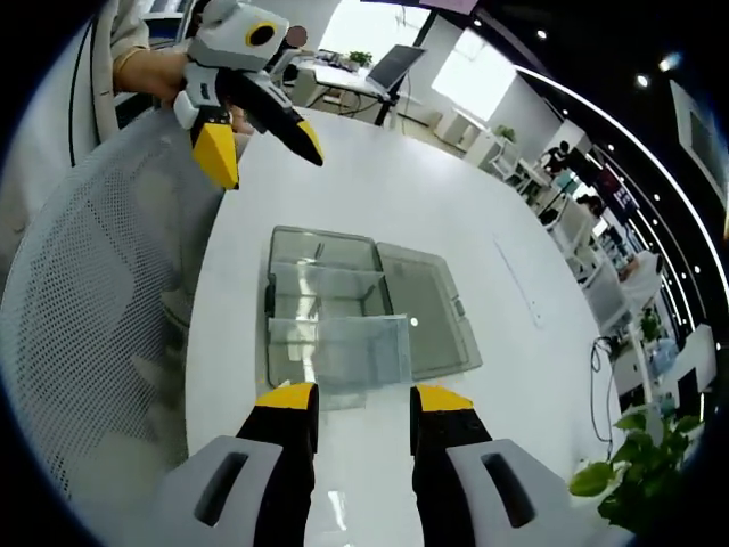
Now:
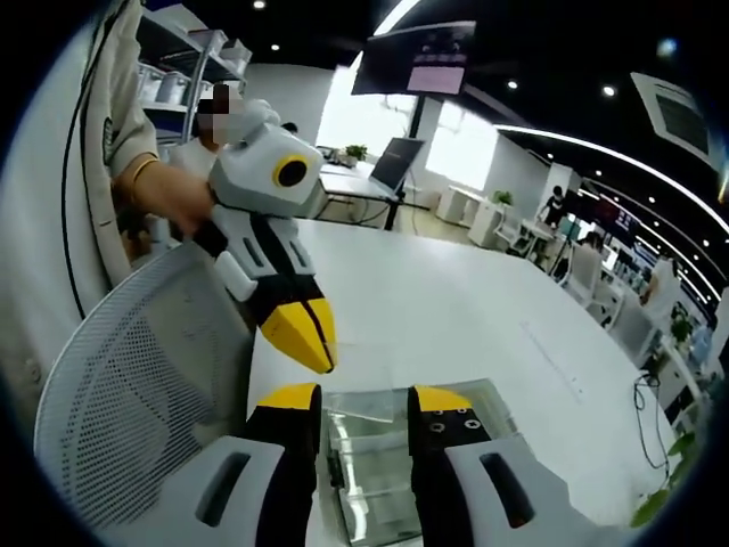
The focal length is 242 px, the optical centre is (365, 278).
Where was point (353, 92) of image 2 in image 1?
[363, 0]
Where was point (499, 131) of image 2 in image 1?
[518, 72]
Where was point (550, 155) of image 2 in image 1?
[566, 111]
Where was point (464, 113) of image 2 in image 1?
[484, 45]
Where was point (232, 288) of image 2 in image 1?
moved
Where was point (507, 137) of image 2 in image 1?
[525, 80]
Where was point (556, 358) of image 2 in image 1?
[520, 277]
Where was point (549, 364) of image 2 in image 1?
[512, 278]
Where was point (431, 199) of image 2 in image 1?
[431, 117]
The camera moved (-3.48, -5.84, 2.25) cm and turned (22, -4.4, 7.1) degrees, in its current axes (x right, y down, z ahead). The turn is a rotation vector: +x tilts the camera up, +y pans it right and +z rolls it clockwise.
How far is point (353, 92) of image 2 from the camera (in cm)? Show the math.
Same point in image 1: (363, 0)
Lens distortion: too large to triangulate
Estimated depth ≈ 89.2 cm
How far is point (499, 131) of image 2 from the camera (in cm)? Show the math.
Same point in image 1: (518, 72)
Lens distortion: too large to triangulate
Estimated depth ≈ 410.9 cm
